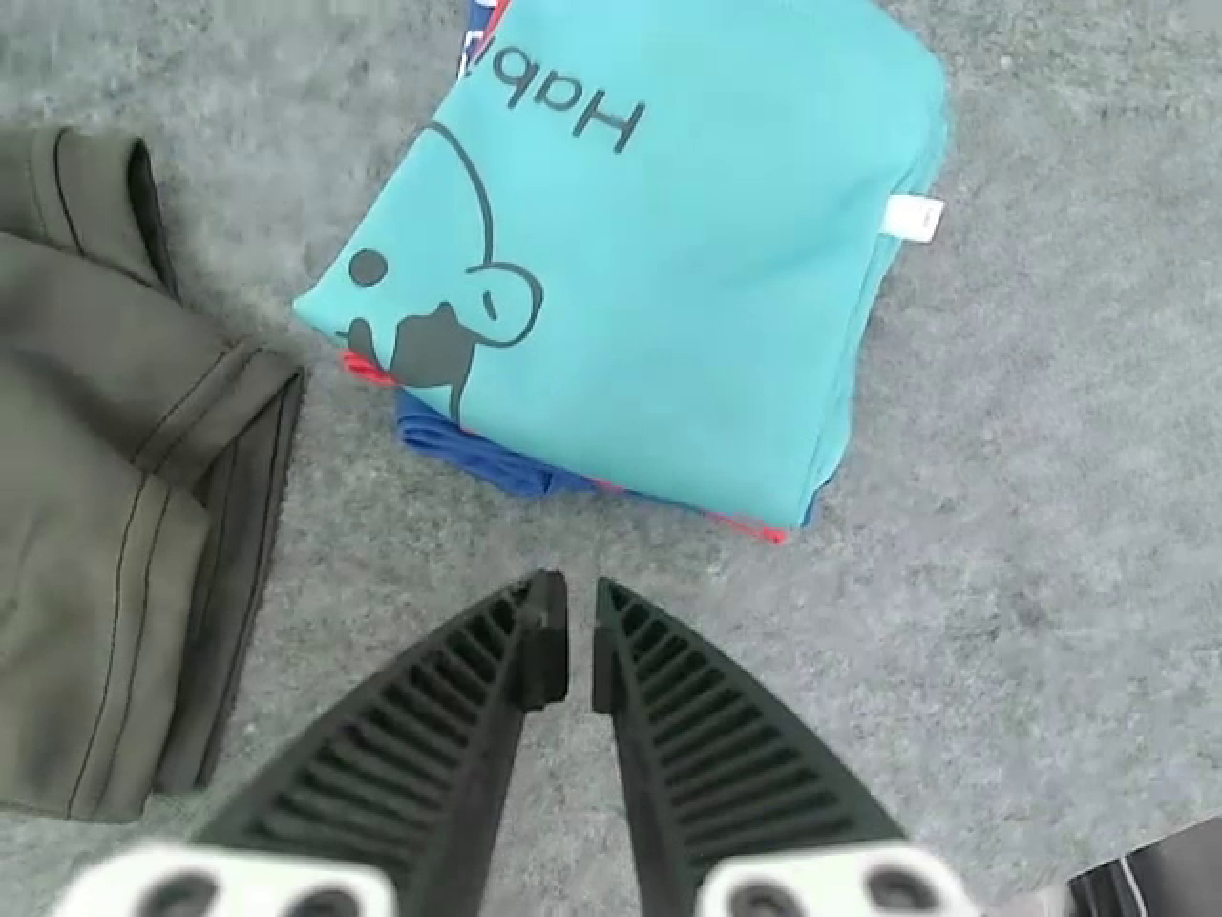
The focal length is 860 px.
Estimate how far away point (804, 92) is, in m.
0.247
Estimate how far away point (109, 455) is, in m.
0.259
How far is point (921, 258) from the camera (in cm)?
32.8
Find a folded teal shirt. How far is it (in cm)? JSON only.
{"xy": [669, 251], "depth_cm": 23.5}
